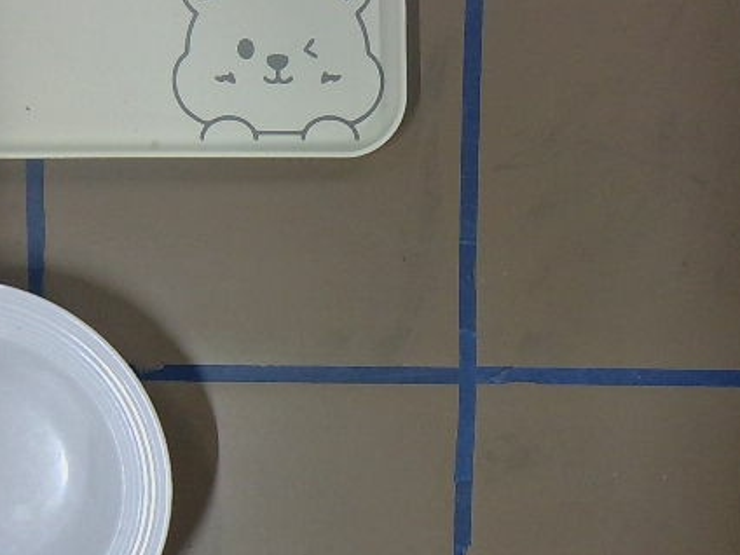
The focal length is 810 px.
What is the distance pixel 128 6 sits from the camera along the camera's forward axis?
463 mm

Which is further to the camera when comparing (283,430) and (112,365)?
(283,430)

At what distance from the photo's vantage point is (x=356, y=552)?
0.476 meters

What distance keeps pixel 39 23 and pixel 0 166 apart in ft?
0.267

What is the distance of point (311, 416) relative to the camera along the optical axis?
1.551 feet

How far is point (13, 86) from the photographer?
46.9 centimetres

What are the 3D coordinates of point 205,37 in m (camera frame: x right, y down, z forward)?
(-0.090, -0.131, 0.461)

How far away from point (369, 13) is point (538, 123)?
11.1cm

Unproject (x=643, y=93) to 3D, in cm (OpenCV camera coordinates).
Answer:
(15.3, -10.4, 45.1)

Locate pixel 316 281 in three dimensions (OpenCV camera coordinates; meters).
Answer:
(-0.030, 0.003, 0.468)

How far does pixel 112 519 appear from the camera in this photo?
1.515ft

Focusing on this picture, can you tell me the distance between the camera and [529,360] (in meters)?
0.464

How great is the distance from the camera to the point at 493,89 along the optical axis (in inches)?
17.94

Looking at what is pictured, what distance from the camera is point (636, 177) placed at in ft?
1.489

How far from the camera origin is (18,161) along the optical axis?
0.472 m

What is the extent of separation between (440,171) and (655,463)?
0.212 meters

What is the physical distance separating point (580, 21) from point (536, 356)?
0.190 metres

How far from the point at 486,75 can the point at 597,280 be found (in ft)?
0.431

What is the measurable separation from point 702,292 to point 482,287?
12.7 centimetres
